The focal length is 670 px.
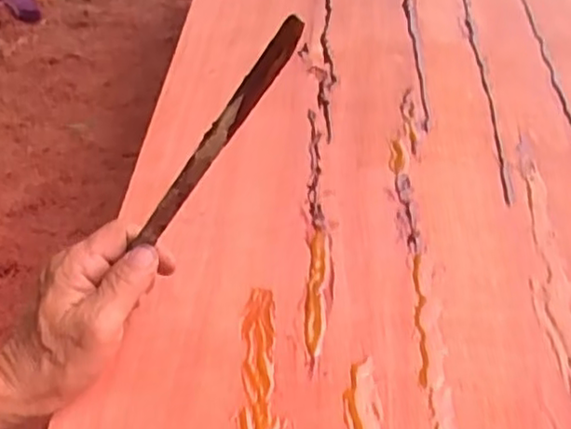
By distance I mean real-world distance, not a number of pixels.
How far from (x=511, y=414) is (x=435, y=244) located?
0.150m

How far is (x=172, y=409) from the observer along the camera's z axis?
1.314 ft

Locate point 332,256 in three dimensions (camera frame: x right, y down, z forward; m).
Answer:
(0.035, 0.032, 0.505)

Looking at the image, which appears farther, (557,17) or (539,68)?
(557,17)

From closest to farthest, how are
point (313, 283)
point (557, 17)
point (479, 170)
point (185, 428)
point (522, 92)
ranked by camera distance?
1. point (185, 428)
2. point (313, 283)
3. point (479, 170)
4. point (522, 92)
5. point (557, 17)

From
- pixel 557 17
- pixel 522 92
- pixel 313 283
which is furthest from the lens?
pixel 557 17

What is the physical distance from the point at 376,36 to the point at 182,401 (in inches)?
20.20

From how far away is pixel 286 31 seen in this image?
330 mm

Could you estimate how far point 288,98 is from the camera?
25.25 inches

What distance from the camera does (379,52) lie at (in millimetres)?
742

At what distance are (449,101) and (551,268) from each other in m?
0.236

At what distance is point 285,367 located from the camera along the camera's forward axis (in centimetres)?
42.5

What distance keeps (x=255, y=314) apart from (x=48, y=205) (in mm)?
1767

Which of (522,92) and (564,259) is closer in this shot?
(564,259)

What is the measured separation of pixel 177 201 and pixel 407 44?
18.13 inches

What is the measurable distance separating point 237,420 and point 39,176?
189.0cm

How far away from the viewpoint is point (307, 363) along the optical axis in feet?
1.398

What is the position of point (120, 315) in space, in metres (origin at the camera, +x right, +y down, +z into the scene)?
(-0.094, 0.058, 0.378)

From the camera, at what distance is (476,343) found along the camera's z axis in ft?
1.467

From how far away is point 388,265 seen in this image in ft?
1.632

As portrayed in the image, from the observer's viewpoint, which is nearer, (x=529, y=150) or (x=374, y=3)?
(x=529, y=150)

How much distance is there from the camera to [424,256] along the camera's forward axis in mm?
510

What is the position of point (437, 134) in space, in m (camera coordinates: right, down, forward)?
(0.141, -0.074, 0.633)
